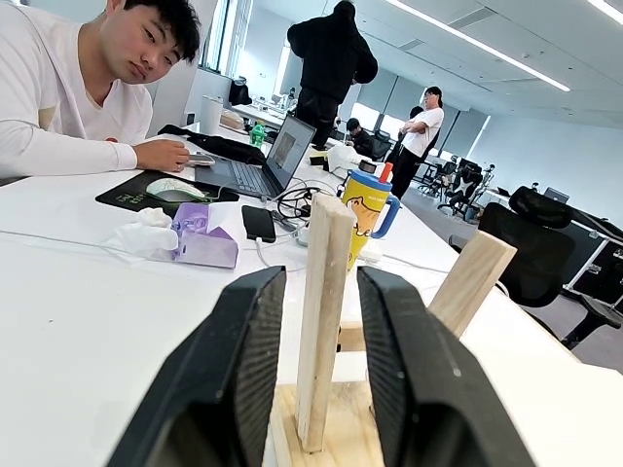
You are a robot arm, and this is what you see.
Question: Depth reading at the surface at column 133, row 101?
Answer: 0.897 m

Question: Can you tell how far the surface at column 319, row 435 is from the camera?
Answer: 0.211 m

Question: between the surface at column 16, row 400 and the surface at column 227, row 300 which is further from camera
Answer: the surface at column 16, row 400

Question: How far is the surface at column 117, row 159 from me, looking through this camera?
Answer: 0.703 m

Question: Checking: how far is the surface at column 106, row 123 from my camera right now?
Answer: 0.830 m

Question: Say the depth of the surface at column 128, row 327.
Answer: 0.341 m

